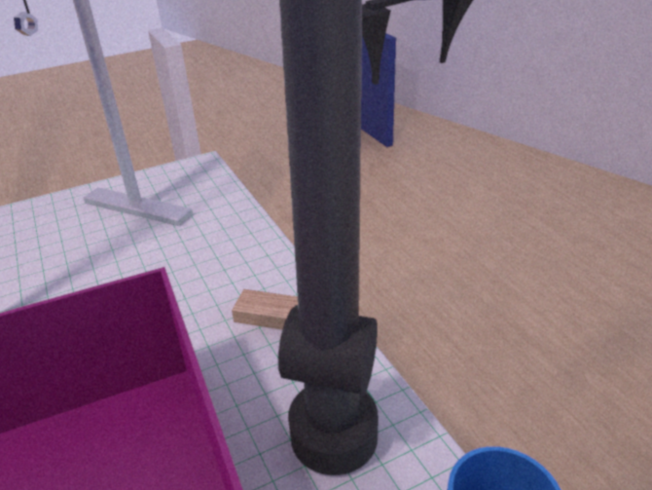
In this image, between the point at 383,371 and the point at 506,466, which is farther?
the point at 383,371

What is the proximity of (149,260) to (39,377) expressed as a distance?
8.99 inches

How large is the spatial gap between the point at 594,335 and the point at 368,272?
74.6 centimetres

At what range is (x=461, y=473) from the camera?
367 millimetres

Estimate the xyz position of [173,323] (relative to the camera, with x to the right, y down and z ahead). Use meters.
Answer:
(-0.131, 0.067, 0.491)

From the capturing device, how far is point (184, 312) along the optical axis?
59.6 centimetres

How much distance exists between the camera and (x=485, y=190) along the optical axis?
8.213 feet

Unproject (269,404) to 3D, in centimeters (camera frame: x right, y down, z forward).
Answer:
(-4.9, 13.7, 49.5)

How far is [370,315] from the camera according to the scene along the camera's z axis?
189.7 centimetres

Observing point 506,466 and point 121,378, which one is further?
point 121,378

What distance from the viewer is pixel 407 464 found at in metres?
0.445

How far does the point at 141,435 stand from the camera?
47.0 centimetres

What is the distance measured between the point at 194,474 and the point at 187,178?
19.12 inches

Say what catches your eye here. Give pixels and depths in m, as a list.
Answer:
- nut [20,23]: 0.553 m
- block [263,309]: 0.568 m

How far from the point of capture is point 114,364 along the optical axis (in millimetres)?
488

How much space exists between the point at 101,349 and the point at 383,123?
2.488 meters

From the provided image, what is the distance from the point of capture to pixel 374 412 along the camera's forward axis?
44.3 cm
